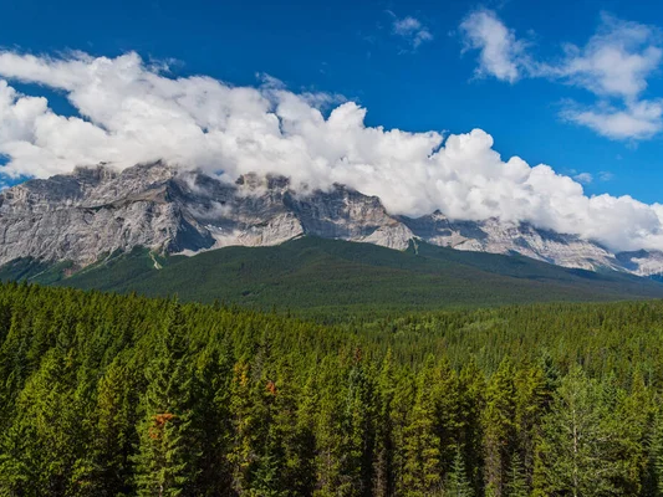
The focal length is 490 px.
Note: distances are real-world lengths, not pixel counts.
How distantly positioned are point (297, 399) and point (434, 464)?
15.3 m

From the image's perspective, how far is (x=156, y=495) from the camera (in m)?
30.2

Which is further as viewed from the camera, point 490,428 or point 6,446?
point 490,428

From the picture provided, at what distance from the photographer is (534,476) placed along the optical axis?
45.7 metres

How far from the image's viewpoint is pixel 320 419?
46.2 metres

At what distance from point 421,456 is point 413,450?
1073 mm

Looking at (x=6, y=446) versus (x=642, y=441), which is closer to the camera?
(x=6, y=446)

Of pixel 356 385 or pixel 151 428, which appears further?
pixel 356 385

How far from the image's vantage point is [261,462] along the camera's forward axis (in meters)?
39.8

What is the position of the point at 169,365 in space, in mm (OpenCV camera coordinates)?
(-10187, 7458, 31067)

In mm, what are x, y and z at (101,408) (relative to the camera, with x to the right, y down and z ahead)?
(-18645, 13019, 39995)

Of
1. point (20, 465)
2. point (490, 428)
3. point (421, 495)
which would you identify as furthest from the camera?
point (490, 428)

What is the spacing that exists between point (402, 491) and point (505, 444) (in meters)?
12.7

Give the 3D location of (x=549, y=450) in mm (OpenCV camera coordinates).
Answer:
(14511, 13519, 32599)

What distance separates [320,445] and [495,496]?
18818mm

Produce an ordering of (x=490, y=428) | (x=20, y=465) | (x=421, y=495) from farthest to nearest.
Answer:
1. (x=490, y=428)
2. (x=421, y=495)
3. (x=20, y=465)

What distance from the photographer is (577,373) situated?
3340 cm

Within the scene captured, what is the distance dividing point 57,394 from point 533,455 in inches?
1823

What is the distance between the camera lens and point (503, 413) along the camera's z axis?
52.9m

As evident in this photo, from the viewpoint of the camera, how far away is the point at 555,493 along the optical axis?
129 ft

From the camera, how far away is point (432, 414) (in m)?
47.7

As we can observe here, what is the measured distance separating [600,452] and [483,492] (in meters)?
27.3

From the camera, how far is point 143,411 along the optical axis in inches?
1567
